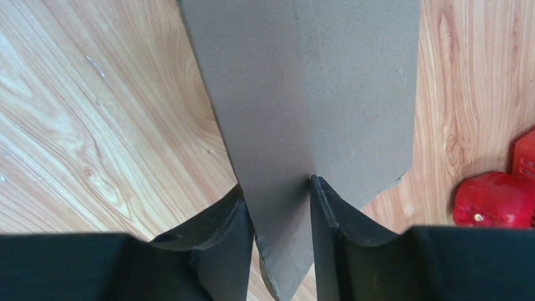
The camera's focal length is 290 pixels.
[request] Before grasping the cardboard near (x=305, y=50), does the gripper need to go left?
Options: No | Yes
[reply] No
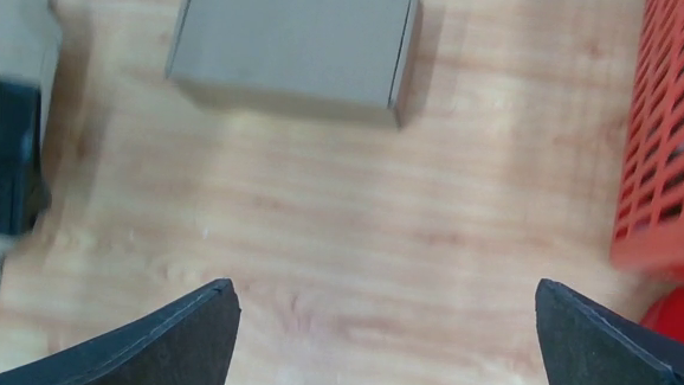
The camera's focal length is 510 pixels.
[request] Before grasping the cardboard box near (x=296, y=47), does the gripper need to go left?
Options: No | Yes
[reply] Yes
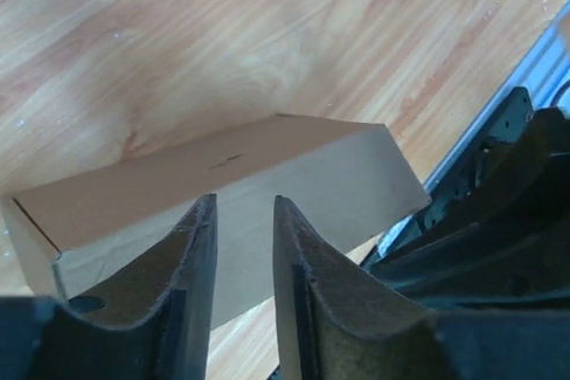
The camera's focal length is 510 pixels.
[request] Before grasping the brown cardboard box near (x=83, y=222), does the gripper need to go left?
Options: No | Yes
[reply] Yes
